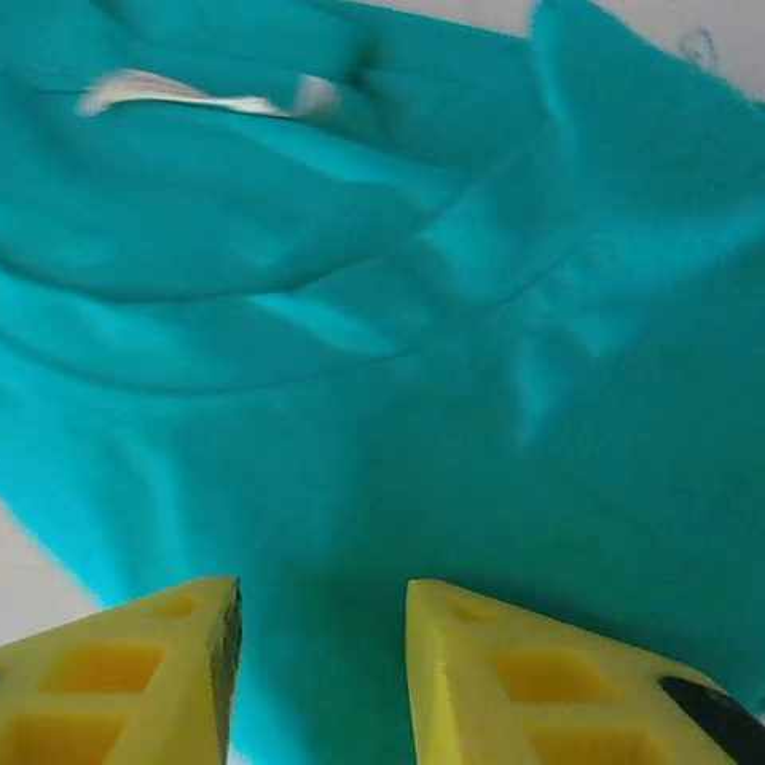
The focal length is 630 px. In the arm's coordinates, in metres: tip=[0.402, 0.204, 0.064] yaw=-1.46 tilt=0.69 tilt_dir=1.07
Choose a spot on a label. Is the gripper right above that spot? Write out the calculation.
Label: pixel (193, 99)
Spot straight below the gripper: (351, 589)
Error right in the image ≈ -0.068 m
Error up in the image ≈ 0.099 m
Image right, in the arm's axes = (cos(yaw), sin(yaw)) = (cos(-1.46), sin(-1.46)) = (0.111, -0.994)
Image up, in the arm's axes = (-sin(yaw), cos(yaw)) = (0.994, 0.111)
Move = error right × image right + error up × image up = -0.068 × (0.111, -0.994) + 0.099 × (0.994, 0.111) = (0.091, 0.079) m
Goal = tip + move = (0.402, 0.204) + (0.091, 0.079) = (0.493, 0.283) m
Length of the move = √(0.091² + 0.079²) = 0.121 m
Lined up (within 0.02 m)? 0.121 ≥ 0.02, so no
